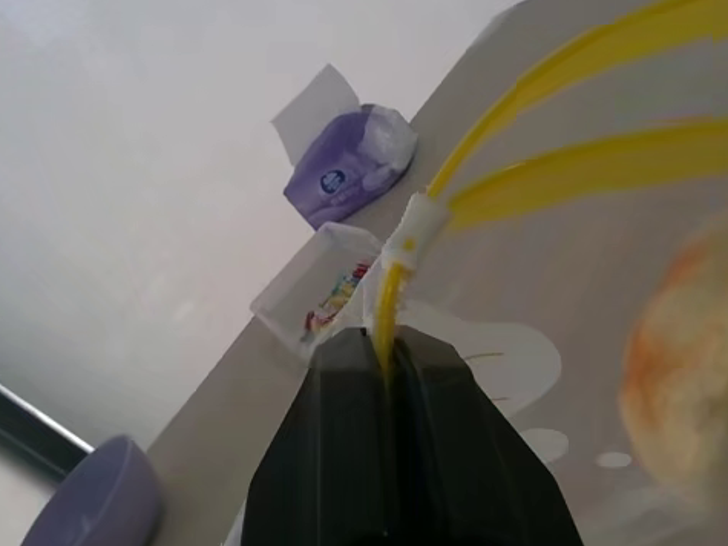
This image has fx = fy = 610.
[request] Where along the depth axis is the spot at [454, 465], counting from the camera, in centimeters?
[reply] 6.3 centimeters
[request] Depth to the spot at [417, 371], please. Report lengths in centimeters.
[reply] 7.6 centimeters
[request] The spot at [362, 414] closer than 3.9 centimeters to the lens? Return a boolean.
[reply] false
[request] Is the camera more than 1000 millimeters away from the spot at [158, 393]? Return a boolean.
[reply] false
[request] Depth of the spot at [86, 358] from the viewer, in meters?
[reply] 0.813 meters
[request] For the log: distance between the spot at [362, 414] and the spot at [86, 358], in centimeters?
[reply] 84.2 centimeters
